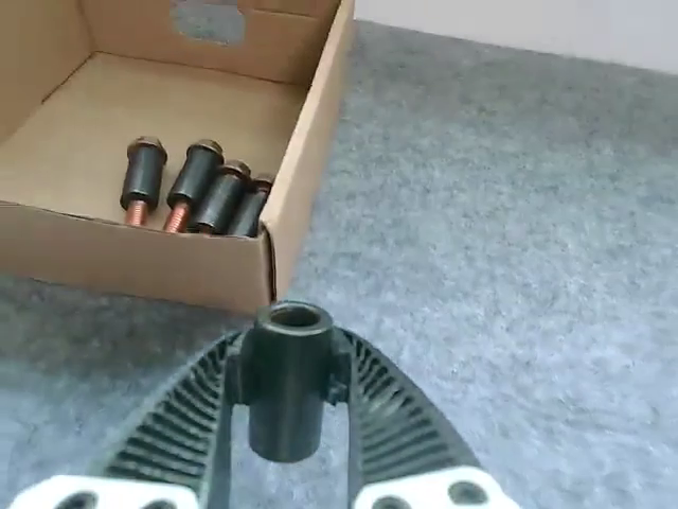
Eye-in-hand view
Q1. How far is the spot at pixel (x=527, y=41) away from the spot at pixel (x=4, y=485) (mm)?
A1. 430 millimetres.

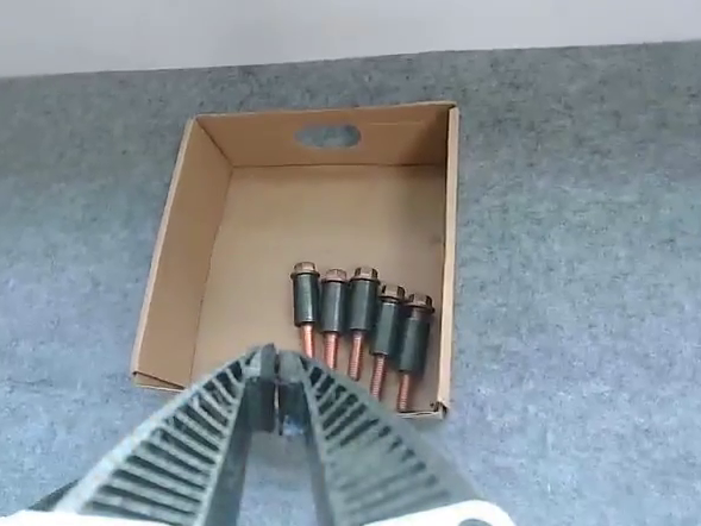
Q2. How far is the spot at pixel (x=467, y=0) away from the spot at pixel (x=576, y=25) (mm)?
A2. 85 millimetres.

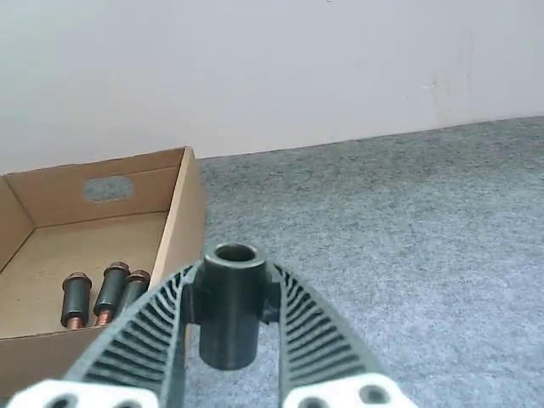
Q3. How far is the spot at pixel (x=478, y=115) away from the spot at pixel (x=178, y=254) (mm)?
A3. 381 millimetres.

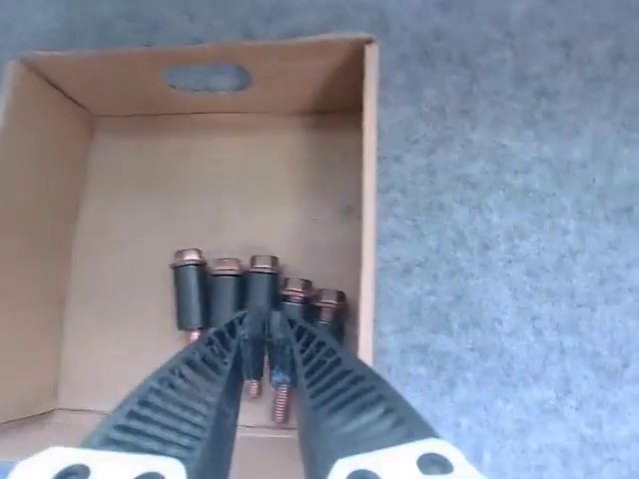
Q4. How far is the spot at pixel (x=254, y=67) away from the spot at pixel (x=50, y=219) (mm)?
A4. 157 millimetres.

